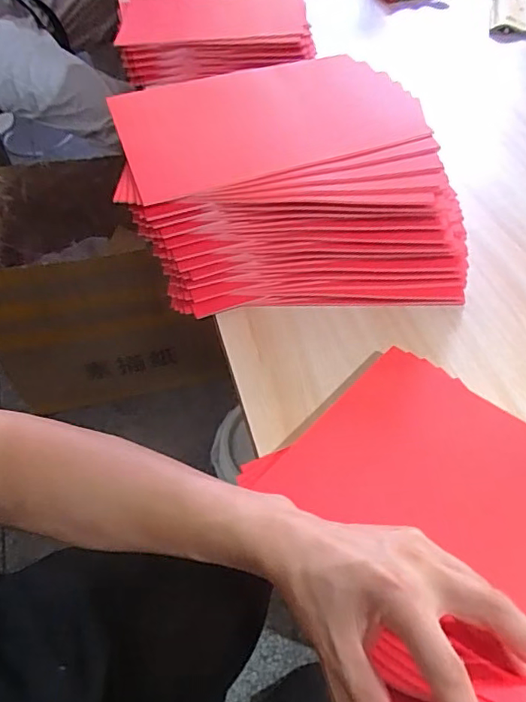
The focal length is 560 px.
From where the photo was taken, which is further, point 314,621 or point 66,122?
point 66,122

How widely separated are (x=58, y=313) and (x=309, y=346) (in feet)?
2.72

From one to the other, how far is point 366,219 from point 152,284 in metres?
0.74

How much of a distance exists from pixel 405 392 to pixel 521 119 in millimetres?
534

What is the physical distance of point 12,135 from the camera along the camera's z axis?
7.225ft

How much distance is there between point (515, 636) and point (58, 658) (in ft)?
1.22

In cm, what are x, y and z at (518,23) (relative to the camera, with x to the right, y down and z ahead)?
(44.0, -56.3, 96.3)

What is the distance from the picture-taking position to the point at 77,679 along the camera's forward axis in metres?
0.47

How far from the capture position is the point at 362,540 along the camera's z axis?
341 mm

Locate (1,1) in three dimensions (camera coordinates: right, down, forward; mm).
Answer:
(-550, -735, 1176)

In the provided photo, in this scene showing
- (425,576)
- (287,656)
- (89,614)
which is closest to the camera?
(425,576)

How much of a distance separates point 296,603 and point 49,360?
3.722 ft

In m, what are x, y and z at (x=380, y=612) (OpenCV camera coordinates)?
(0.064, 0.142, 0.303)

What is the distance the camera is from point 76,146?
2169mm

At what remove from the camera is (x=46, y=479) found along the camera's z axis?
1.230ft

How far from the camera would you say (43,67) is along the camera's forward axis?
1.22 metres

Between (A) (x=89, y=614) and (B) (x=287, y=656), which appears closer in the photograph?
(A) (x=89, y=614)

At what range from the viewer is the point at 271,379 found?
1.672ft

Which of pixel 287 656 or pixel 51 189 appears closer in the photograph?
pixel 287 656

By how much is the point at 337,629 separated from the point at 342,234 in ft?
1.15

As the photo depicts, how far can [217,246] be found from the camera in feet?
1.77

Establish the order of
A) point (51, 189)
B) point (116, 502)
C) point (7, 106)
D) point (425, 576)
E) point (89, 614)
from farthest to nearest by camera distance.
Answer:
point (51, 189) → point (7, 106) → point (89, 614) → point (116, 502) → point (425, 576)

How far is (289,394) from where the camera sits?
0.50m
